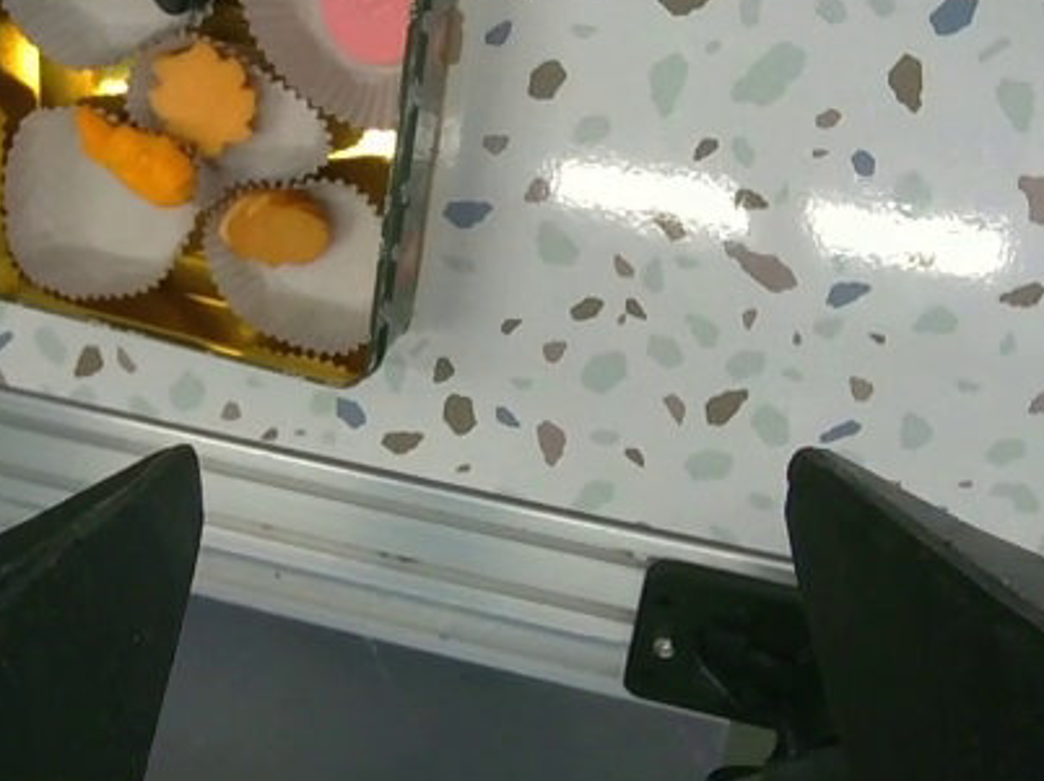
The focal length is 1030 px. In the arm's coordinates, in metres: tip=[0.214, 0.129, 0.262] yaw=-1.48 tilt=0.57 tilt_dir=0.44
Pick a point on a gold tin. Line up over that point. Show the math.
Gold tin: pixel (9, 76)
Going straight down, the gripper lands at: (645, 175)
Gap right in the picture ~ -0.243 m
Gap up in the picture ~ 0.035 m
Picture right, in the arm's axes = (cos(yaw), sin(yaw)) = (cos(-1.48), sin(-1.48)) = (0.091, -0.996)
Picture up, in the arm's axes = (-sin(yaw), cos(yaw)) = (0.996, 0.091)
Move = gap right * picture right + gap up * picture up = -0.243 * (0.091, -0.996) + 0.035 * (0.996, 0.091) = (0.013, 0.245) m
Target = tip + move = (0.214, 0.129) + (0.013, 0.245) = (0.227, 0.374) m
Length of the move = sqrt(0.013**2 + 0.245**2) = 0.245 m
Already lined up (within 0.02 m)? 0.245 >= 0.02, so no
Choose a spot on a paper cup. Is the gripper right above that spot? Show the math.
Paper cup: pixel (84, 237)
Going straight down, the gripper lands at: (645, 175)
Gap right in the picture ~ -0.235 m
Gap up in the picture ~ -0.033 m
Picture right, in the arm's axes = (cos(yaw), sin(yaw)) = (cos(-1.48), sin(-1.48)) = (0.091, -0.996)
Picture up, in the arm's axes = (-sin(yaw), cos(yaw)) = (0.996, 0.091)
Move = gap right * picture right + gap up * picture up = -0.235 * (0.091, -0.996) + (-0.033) * (0.996, 0.091) = (-0.054, 0.231) m
Target = tip + move = (0.214, 0.129) + (-0.054, 0.231) = (0.160, 0.360) m
Length of the move = sqrt((-0.054)**2 + 0.231**2) = 0.237 m
Lined up (within 0.02 m)? 0.237 >= 0.02, so no
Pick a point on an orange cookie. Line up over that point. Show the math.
Orange cookie: pixel (276, 229)
Going straight down, the gripper lands at: (645, 175)
Gap right in the picture ~ -0.136 m
Gap up in the picture ~ -0.021 m
Picture right, in the arm's axes = (cos(yaw), sin(yaw)) = (cos(-1.48), sin(-1.48)) = (0.091, -0.996)
Picture up, in the arm's axes = (-sin(yaw), cos(yaw)) = (0.996, 0.091)
Move = gap right * picture right + gap up * picture up = -0.136 * (0.091, -0.996) + (-0.021) * (0.996, 0.091) = (-0.033, 0.134) m
Target = tip + move = (0.214, 0.129) + (-0.033, 0.134) = (0.181, 0.263) m
Length of the move = sqrt((-0.033)**2 + 0.134**2) = 0.138 m
Already lined up (within 0.02 m)? 0.138 >= 0.02, so no
